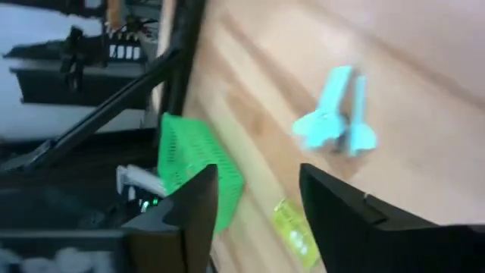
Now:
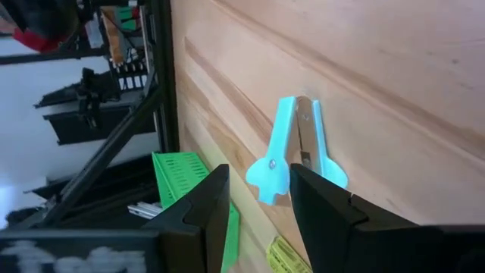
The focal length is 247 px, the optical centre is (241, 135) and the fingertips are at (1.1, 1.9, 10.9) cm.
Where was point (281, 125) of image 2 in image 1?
[334, 88]
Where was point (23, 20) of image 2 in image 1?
out of view
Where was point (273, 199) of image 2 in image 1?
[322, 144]
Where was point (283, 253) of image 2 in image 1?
[293, 211]
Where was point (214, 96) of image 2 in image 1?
[245, 68]
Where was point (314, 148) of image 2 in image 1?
[352, 115]
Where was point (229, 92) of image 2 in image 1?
[265, 64]
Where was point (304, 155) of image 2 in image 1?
[346, 116]
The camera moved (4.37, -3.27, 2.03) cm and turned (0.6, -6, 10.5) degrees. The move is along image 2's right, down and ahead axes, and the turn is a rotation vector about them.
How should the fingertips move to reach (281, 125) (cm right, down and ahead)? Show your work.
In image 1: (334, 88)
Lens distortion: small
Corrected for the turn = (334, 88) rotated by (-0.6, 6, -10.5) degrees = (354, 69)
Shift in x = 354 - 281 = 73 px
Pixels from centre = 354 - 241 = 113 px
Depth = (focal length * move right - pixels from centre * move ahead) / shift = (247 * 4.37 - 113 * 2.03) / 73 = (1079.39 - 229.39) / 73 = 850 / 73 = 11.6 cm
Right of the camera = (x - centre x) * depth / focal length = (281 - 241) * 11.6 / 247 = 1.9 cm
Down from the camera = (y - centre y) * depth / focal length = (125 - 135) * 11.6 / 247 = -0.5 cm
From the fingertips = (right, down, depth) - fingertips = (1.9, -0.5, 11.6) - (1.1, 1.9, 10.9) = (0.8, -2.4, 0.7) cm
Would closing now pinch that exact spot? no
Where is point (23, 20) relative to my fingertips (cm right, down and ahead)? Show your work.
In image 1: out of view, so can't triangulate
Estimated depth ≈ 22.2 cm
Right of the camera ≈ -19.8 cm
Down from the camera ≈ -10.4 cm
From the fingertips = (right, down, depth) - fingertips = (-19.8, -10.4, 22.2) - (1.1, 1.9, 10.9) = (-20.9, -12.3, 11.3) cm
Would closing now pinch that exact spot? no
